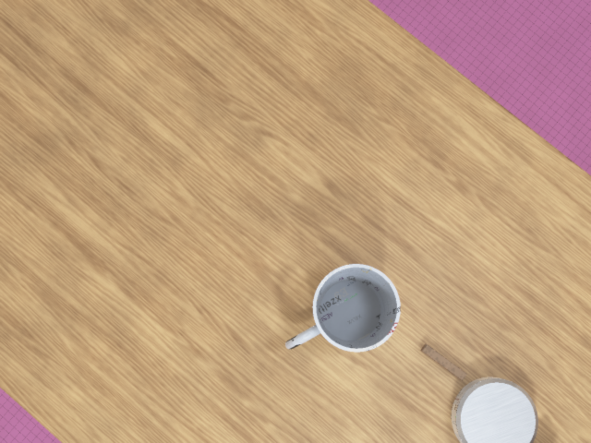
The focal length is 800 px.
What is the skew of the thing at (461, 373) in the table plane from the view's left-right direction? 37 deg
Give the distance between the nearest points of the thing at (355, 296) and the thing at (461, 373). 5 centimeters
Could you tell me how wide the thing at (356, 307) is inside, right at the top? 8 centimeters
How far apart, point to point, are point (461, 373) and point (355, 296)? 14 centimeters
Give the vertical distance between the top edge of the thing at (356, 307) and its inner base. 10 centimeters
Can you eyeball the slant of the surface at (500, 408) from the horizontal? 0 deg
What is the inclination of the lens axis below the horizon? 82 deg
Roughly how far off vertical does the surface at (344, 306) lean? 90 deg
